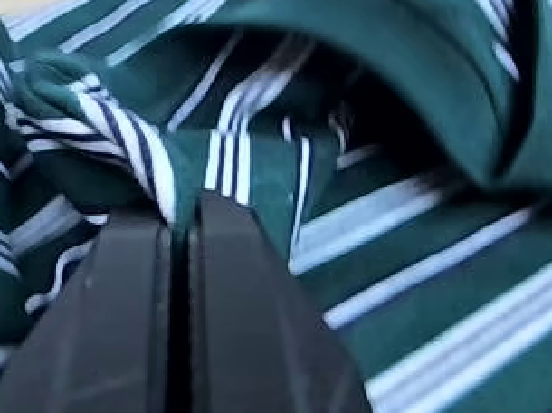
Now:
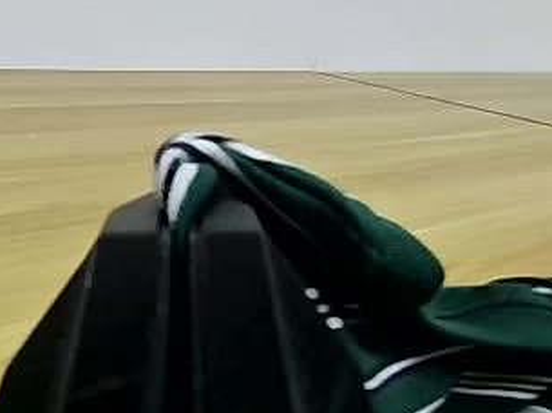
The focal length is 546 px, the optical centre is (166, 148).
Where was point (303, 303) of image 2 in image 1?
on the gripper
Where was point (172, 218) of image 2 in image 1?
on the gripper
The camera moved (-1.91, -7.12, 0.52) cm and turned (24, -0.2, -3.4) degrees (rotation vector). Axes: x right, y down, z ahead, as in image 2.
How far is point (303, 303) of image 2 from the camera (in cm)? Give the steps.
In image 1: it moves with the camera, so can't triangulate
Estimated depth ≈ 6.9 cm
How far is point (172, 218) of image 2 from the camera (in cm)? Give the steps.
In image 1: it moves with the camera, so can't triangulate
Estimated depth ≈ 8.2 cm
